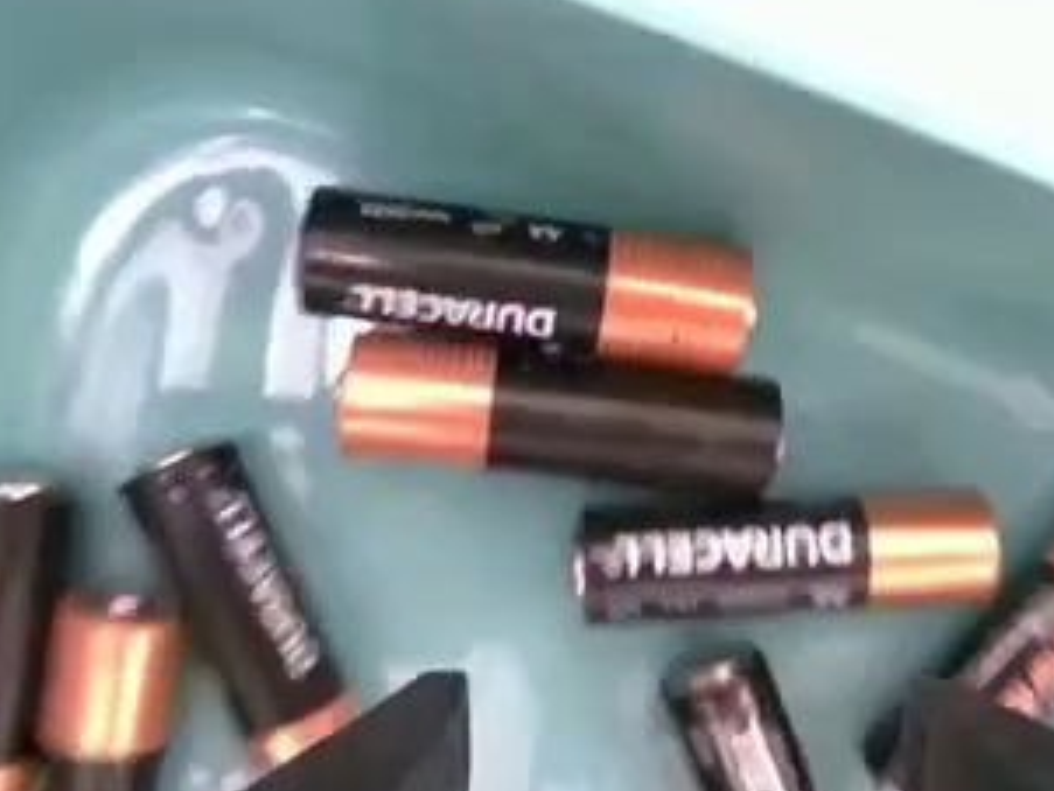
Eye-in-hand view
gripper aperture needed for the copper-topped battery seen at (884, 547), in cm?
1.1
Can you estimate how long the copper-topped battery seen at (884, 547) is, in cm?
4.6
